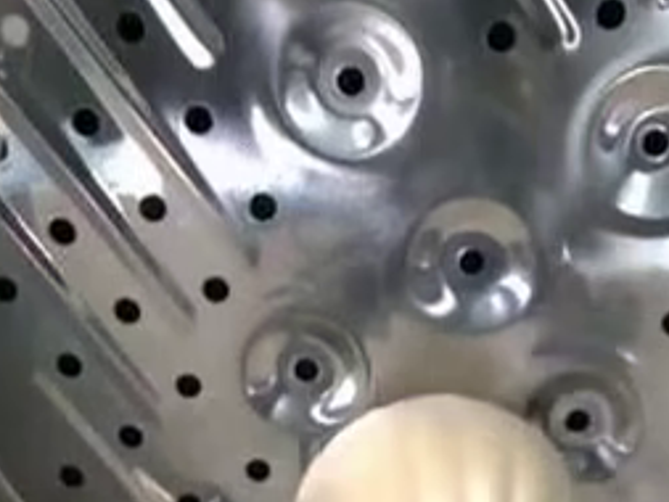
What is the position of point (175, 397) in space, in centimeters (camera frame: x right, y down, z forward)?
(-4.1, 3.9, 23.1)

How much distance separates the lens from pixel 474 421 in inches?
8.85

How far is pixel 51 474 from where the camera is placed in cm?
24.1

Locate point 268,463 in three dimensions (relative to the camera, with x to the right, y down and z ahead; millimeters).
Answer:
(-18, 59, 238)

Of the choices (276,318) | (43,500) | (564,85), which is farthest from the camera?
(43,500)

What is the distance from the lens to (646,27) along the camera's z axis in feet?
0.63

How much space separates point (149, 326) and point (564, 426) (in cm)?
11.1

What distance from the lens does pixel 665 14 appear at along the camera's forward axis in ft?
0.63

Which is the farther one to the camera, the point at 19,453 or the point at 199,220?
the point at 19,453

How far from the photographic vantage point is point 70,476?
24.5 centimetres

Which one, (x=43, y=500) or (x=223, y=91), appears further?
(x=43, y=500)

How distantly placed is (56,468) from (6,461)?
0.01m

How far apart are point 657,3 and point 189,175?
115mm

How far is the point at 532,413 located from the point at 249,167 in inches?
3.72

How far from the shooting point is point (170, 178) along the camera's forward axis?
0.707ft

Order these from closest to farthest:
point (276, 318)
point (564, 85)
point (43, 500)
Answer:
point (564, 85)
point (276, 318)
point (43, 500)

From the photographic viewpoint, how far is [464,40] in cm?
19.9

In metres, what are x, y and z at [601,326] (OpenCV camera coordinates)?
(0.067, 0.019, 0.211)

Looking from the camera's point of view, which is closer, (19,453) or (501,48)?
(501,48)

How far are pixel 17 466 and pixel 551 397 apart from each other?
0.15m

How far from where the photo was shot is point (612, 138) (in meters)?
0.20

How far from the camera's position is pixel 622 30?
194mm

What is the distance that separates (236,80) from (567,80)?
7.6 cm
